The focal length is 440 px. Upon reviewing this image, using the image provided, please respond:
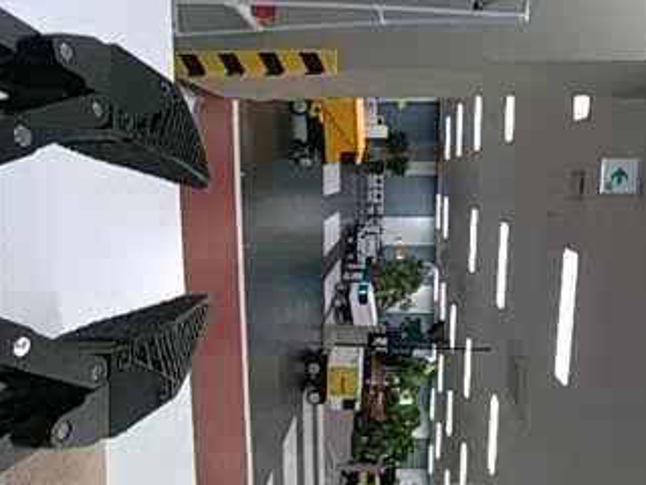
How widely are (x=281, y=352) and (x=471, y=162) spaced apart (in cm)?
614.8

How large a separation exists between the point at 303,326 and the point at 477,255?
160.79 inches

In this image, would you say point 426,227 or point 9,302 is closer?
point 9,302

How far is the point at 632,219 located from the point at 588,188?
73.5 cm

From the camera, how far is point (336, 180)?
796.1 cm

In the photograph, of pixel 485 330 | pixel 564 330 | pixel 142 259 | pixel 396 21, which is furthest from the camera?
pixel 485 330

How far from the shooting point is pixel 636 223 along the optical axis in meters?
2.728

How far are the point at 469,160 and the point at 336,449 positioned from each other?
245.31 inches

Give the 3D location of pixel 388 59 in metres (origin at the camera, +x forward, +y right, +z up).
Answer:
(1.923, 0.296, 0.815)

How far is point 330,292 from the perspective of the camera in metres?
7.336

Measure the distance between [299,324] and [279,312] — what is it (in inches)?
35.03

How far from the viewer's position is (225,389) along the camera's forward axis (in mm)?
3153

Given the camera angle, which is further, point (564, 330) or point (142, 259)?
point (564, 330)

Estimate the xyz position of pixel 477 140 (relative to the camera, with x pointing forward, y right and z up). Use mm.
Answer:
(8136, 2971, 1956)

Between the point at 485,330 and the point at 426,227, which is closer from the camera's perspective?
the point at 485,330

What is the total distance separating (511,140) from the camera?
586.2 cm

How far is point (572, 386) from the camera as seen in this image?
146.08 inches

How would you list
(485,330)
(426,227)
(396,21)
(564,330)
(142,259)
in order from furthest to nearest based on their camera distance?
(426,227), (485,330), (564,330), (396,21), (142,259)

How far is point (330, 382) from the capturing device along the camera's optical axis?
5.323 m

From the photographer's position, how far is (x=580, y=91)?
232.7cm

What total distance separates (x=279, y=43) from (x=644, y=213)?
2478 millimetres

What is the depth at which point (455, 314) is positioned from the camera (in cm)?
1032.5

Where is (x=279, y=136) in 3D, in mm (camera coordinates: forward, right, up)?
(4219, -401, 1011)
